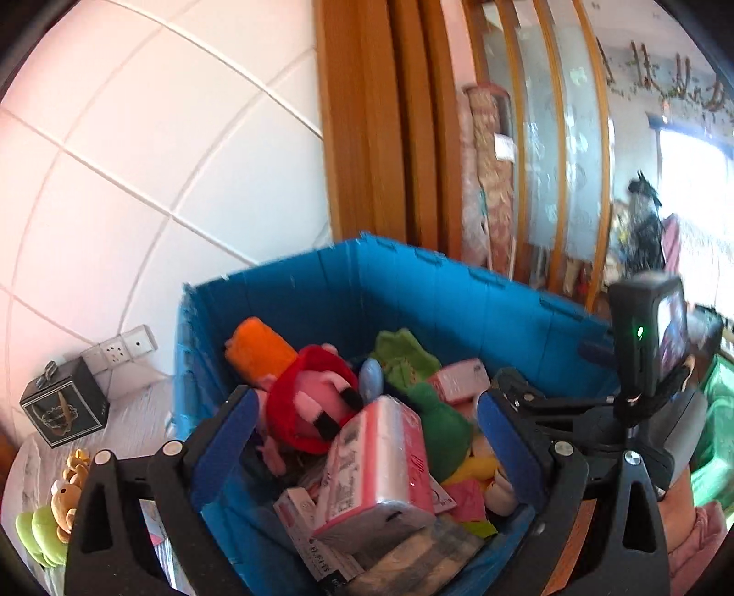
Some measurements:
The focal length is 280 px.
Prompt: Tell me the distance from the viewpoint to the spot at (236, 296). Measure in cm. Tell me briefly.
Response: About 49 cm from the camera.

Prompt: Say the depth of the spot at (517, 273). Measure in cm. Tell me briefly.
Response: Around 108 cm.

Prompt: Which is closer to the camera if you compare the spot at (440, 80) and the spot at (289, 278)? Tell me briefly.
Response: The spot at (289, 278) is closer to the camera.

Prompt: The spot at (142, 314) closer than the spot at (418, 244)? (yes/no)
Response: Yes

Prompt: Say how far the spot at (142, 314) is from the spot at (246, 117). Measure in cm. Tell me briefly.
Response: Estimated: 57 cm.

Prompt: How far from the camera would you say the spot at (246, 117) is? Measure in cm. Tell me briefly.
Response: Maybe 57 cm.

